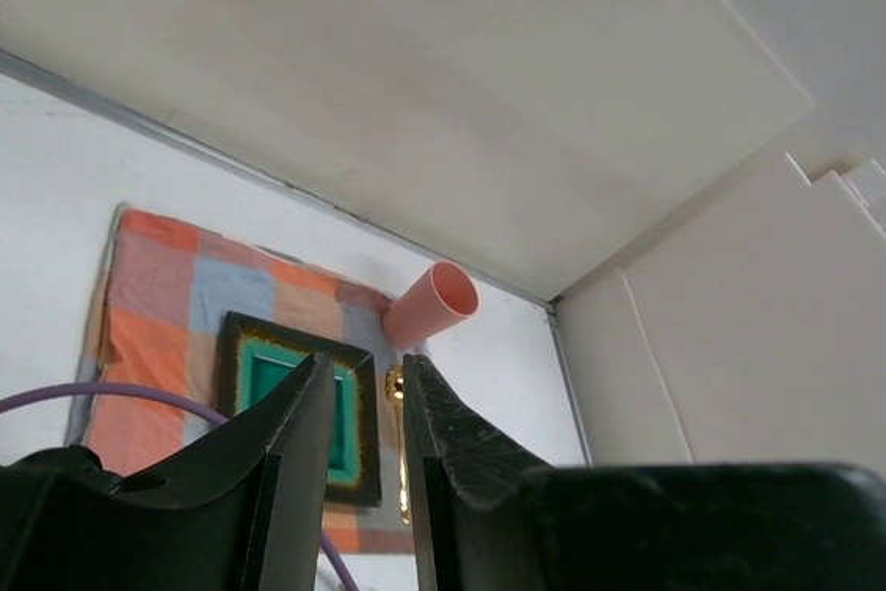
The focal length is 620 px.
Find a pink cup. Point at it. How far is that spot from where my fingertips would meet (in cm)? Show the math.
Where the fingertips would meet: pixel (364, 364), depth: about 14.9 cm
Pink cup: pixel (441, 300), depth: about 78.9 cm
Ahead = object depth - fingertip depth = 78.9 - 14.9 = 64.0 cm
Right of the fingertips: about 7.3 cm
Down from the fingertips: about -1.3 cm
Distance = sqrt(ahead^2 + right^2 + down^2) = sqrt(64.0^2 + 7.3^2 + (-1.3)^2) = 64.4 cm
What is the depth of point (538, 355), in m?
1.105
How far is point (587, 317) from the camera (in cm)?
119.3
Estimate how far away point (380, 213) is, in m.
1.011
